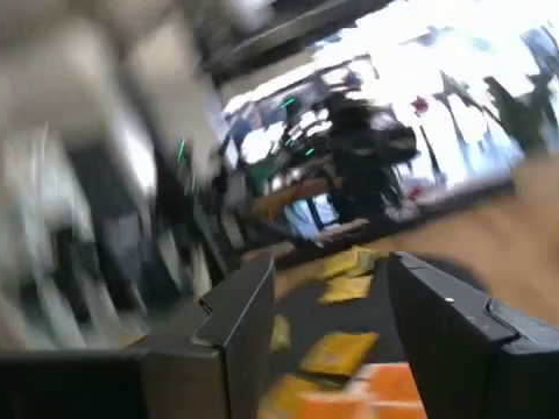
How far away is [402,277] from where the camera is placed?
0.306 ft

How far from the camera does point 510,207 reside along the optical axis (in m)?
0.614

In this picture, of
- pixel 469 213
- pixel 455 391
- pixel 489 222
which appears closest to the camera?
pixel 455 391

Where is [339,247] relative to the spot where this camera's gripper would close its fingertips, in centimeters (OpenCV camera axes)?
(10.7, 5.9, 66.4)

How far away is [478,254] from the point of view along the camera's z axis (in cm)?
52.1

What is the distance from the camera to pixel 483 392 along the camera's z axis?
6.1 centimetres

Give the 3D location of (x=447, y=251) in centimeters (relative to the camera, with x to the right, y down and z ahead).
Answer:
(25.9, 6.5, 56.7)

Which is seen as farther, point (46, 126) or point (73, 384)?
point (46, 126)

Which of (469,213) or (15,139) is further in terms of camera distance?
(15,139)

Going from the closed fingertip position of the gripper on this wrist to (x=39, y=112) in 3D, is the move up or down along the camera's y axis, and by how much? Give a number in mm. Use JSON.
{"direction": "up", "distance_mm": 499}

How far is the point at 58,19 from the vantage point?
2004 millimetres

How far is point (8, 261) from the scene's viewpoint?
1.750 m

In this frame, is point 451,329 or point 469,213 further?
point 469,213

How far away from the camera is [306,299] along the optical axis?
2.039 feet

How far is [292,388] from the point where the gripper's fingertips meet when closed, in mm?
364

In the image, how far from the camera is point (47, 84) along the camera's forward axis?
6.436 ft

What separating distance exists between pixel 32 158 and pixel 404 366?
203.9 cm

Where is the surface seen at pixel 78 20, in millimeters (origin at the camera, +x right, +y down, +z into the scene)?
(-1047, -991, 2026)

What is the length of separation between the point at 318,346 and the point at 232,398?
1.446 ft

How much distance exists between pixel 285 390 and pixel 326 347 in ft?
0.240

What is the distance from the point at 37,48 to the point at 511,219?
2268mm

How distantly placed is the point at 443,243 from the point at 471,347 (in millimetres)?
583

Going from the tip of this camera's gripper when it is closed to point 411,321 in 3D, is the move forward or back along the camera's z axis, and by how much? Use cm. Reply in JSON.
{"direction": "back", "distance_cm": 2.0}

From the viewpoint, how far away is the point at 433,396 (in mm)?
79

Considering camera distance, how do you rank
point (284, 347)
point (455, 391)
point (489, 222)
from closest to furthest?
1. point (455, 391)
2. point (284, 347)
3. point (489, 222)

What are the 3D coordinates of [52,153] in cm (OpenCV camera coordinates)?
(-110.5, -27.7, 191.3)

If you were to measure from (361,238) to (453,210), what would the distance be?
0.186 meters
